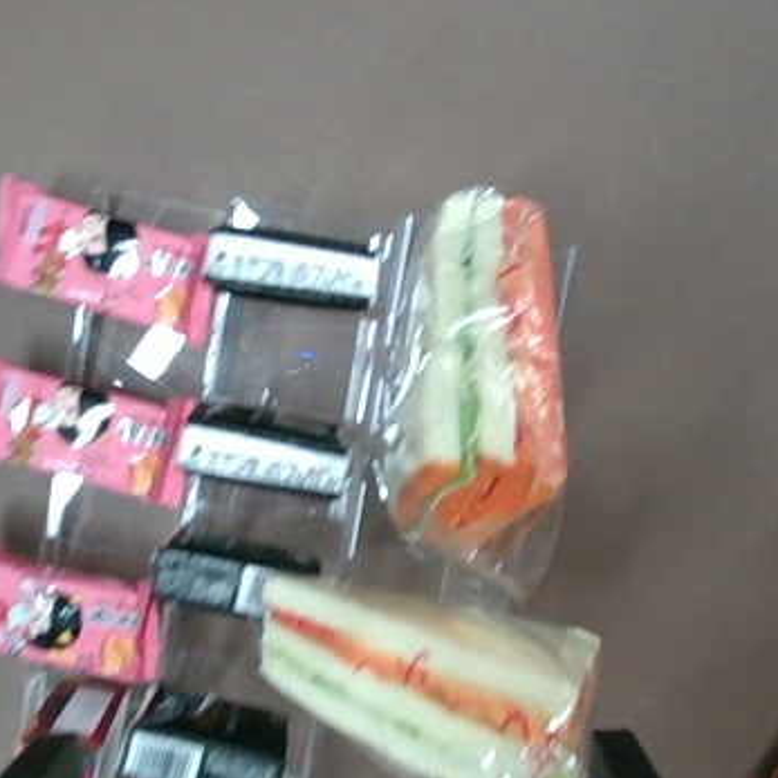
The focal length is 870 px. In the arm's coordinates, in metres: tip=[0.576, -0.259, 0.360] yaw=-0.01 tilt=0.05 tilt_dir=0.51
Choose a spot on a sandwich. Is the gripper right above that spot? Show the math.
Sandwich: at (487, 380)
Where the gripper would land: (358, 468)
Error right in the image ≈ 0.046 m
Error up in the image ≈ 0.059 m
Image right, in the arm's axes = (cos(yaw), sin(yaw)) = (cos(-0.01), sin(-0.01)) = (1.000, -0.010)
Image up, in the arm's axes = (-sin(yaw), cos(yaw)) = (0.010, 1.000)
Move = error right × image right + error up × image up = 0.046 × (1.000, -0.010) + 0.059 × (0.010, 1.000) = (0.047, 0.059) m
New position = tip + move = (0.576, -0.259) + (0.047, 0.059) = (0.623, -0.200) m
Length of the move = √(0.047² + 0.059²) = 0.075 m
Lined up (within 0.02 m)? 0.075 ≥ 0.02, so no
